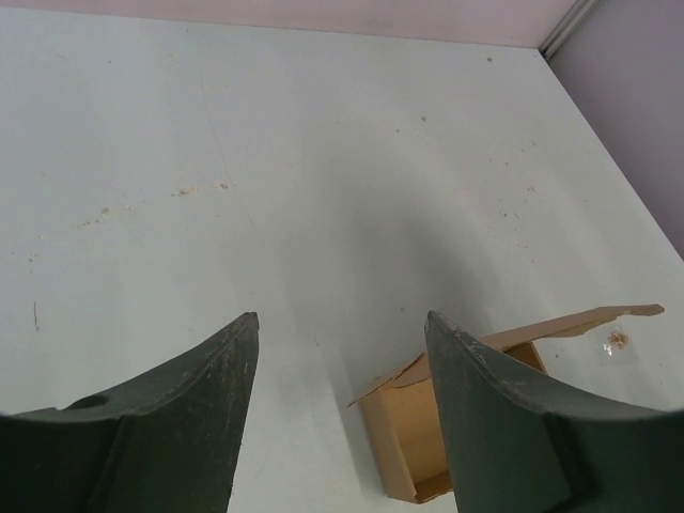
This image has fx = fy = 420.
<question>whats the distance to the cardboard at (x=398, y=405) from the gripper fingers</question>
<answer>Close to 11.1 inches.</answer>
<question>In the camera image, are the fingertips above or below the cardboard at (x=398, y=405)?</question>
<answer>The fingertips appear above the cardboard at (x=398, y=405) in the camera image.</answer>
